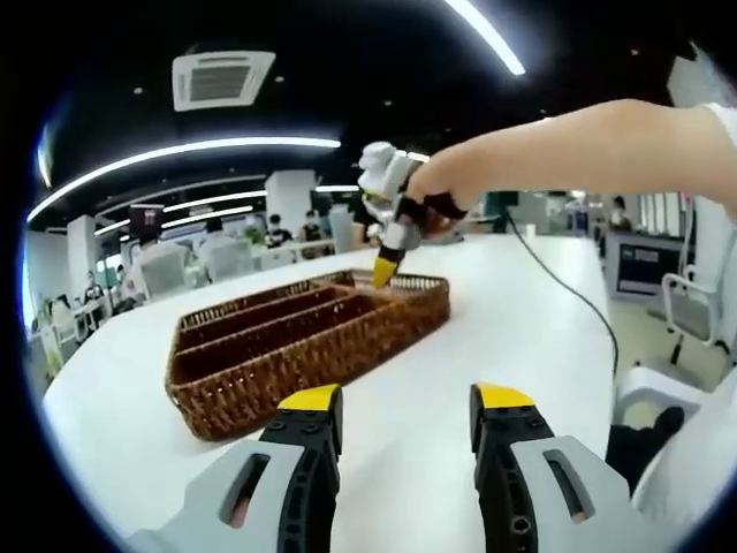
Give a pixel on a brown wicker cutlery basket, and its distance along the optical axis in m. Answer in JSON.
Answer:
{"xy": [265, 369], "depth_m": 0.156}

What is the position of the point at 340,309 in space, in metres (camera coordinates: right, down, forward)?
(-0.069, 0.031, 0.300)

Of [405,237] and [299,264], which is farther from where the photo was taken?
[299,264]

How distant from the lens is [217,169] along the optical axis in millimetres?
3058

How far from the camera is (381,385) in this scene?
0.20 m

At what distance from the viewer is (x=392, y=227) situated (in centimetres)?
30.1

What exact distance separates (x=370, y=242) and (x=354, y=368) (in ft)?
4.18

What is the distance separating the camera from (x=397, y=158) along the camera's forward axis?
0.28 m

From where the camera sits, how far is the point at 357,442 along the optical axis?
5.14 inches

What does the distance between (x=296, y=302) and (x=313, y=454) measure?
30.2 centimetres

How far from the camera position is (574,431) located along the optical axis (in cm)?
10.4

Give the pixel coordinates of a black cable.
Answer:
[579, 295]

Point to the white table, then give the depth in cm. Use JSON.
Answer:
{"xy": [518, 334], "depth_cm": 25.2}

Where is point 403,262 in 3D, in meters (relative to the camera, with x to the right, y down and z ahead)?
(0.028, -0.074, 0.805)

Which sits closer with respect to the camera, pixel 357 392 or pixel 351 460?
pixel 351 460

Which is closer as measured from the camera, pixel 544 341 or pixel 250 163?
pixel 544 341

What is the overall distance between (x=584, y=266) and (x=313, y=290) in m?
0.66

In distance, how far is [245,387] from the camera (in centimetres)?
14.3

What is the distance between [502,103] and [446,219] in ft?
11.44

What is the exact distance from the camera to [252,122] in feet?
7.04
